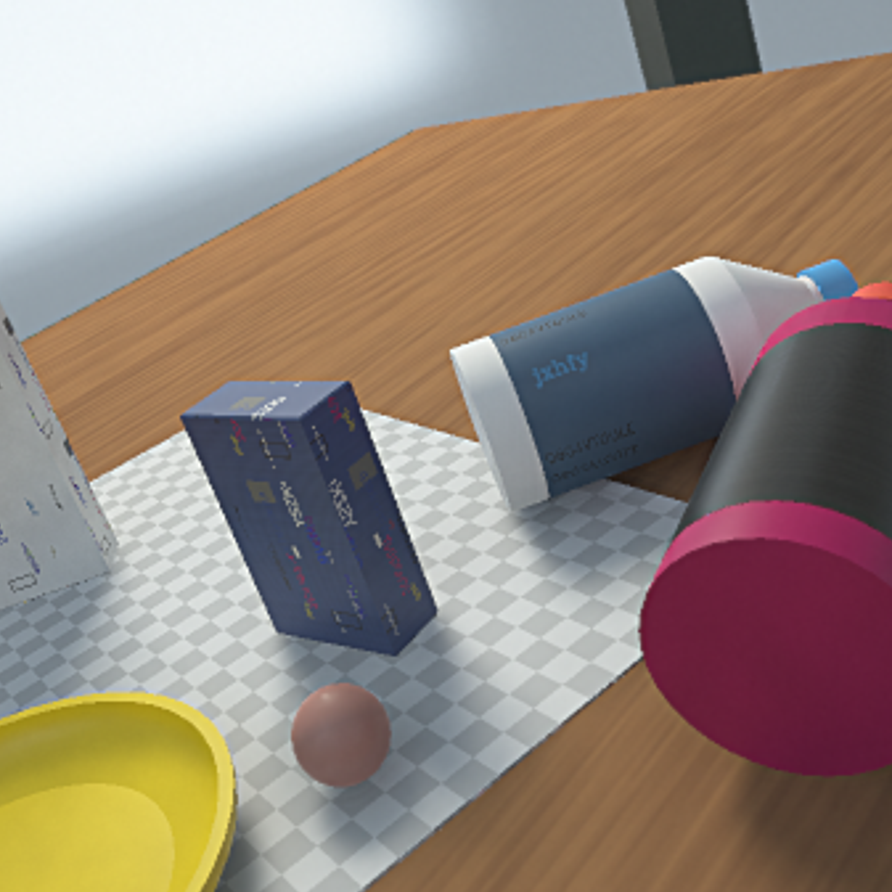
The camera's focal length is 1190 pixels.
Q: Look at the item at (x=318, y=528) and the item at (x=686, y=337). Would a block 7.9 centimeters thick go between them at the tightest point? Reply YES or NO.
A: NO.
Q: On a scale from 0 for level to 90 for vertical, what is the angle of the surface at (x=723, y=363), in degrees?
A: 79
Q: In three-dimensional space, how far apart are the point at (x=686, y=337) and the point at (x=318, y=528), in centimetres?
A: 14.6
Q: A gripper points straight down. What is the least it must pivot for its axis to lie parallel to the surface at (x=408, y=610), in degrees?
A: 0
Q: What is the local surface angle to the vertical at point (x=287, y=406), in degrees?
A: 88
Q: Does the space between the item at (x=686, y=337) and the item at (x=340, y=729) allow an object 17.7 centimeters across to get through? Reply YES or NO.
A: NO.
